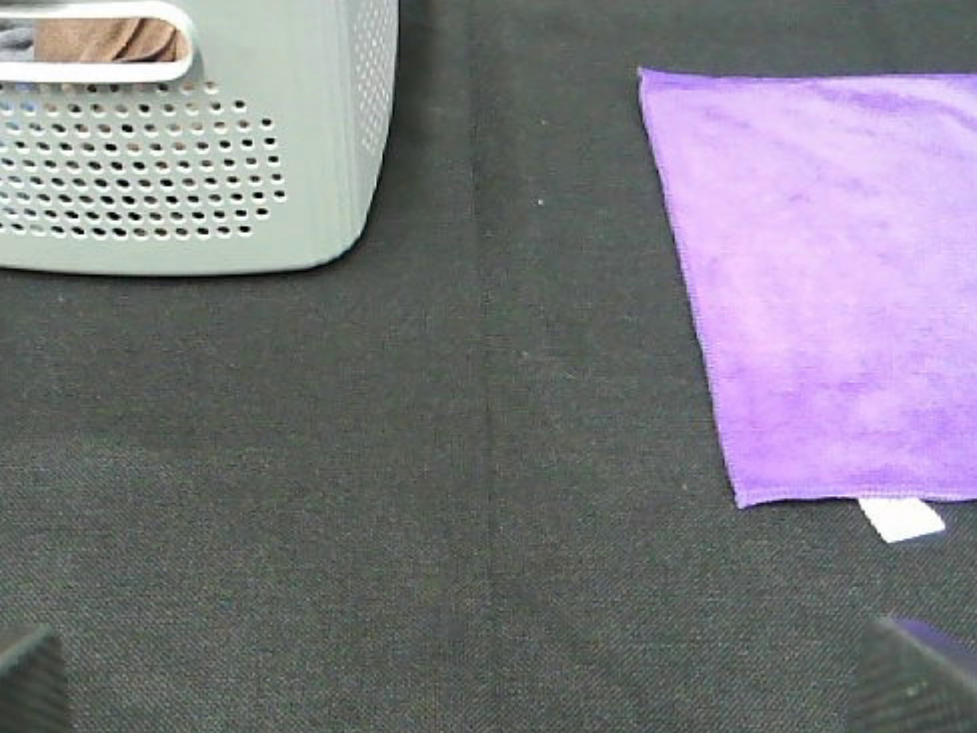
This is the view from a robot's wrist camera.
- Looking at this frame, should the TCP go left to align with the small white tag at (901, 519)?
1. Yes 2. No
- 2. No
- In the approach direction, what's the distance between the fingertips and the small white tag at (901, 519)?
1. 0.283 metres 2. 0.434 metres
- 1. 0.283 metres
